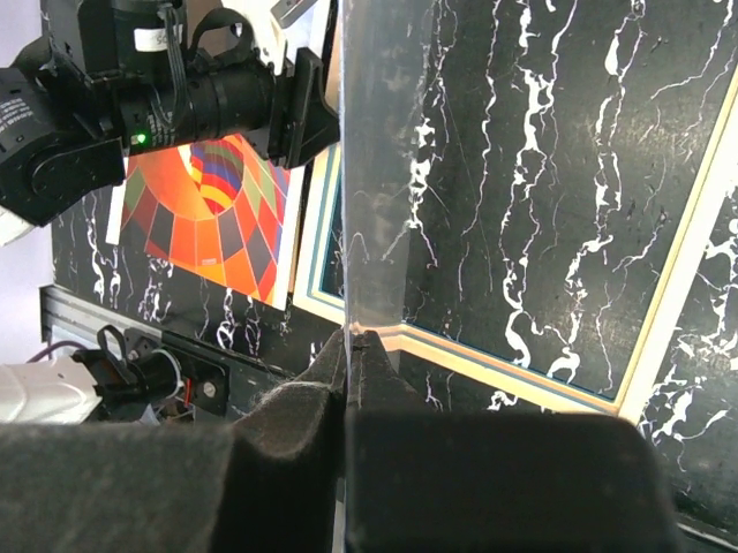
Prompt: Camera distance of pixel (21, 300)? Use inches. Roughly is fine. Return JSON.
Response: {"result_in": 31}

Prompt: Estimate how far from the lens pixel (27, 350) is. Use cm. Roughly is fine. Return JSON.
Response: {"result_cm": 80}

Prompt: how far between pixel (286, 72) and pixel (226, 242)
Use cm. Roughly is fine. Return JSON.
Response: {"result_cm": 27}

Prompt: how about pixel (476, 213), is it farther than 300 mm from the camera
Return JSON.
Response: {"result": true}

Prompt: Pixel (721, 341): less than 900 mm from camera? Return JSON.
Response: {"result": true}

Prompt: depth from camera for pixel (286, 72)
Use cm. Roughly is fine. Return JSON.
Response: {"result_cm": 37}

